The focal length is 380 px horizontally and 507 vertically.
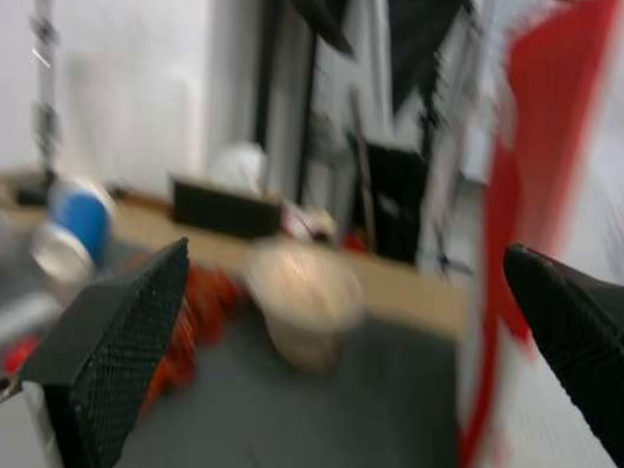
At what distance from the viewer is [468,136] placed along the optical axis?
7.881ft

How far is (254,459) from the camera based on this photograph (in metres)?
0.37

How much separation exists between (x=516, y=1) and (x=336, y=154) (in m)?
1.31

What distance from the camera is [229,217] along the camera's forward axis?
0.79 metres

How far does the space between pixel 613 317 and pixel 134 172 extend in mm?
978

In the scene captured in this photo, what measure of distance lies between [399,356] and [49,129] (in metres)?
0.80

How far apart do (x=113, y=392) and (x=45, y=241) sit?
552mm

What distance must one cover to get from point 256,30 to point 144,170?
1.327 ft

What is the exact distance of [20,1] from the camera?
3.088 ft

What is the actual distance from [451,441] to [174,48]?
809 millimetres

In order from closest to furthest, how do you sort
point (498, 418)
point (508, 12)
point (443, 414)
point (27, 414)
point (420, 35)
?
point (27, 414) → point (498, 418) → point (443, 414) → point (420, 35) → point (508, 12)

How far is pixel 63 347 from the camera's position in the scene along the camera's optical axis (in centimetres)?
7.6

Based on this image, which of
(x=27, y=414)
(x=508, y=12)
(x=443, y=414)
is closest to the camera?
(x=27, y=414)

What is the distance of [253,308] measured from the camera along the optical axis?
580mm

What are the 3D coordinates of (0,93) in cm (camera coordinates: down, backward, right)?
(-28.0, -101.2, -83.1)

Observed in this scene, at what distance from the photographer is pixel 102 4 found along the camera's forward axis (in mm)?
888

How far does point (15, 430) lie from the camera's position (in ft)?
0.21

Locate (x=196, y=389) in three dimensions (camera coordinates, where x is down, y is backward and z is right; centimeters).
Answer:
(13.0, -42.7, -12.9)

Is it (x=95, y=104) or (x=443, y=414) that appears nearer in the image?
(x=443, y=414)

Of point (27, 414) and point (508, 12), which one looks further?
point (508, 12)

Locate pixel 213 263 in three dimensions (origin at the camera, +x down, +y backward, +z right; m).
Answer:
(0.041, -0.721, -0.185)

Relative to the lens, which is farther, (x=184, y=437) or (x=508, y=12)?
(x=508, y=12)

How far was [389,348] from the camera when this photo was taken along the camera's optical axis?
1.851 feet
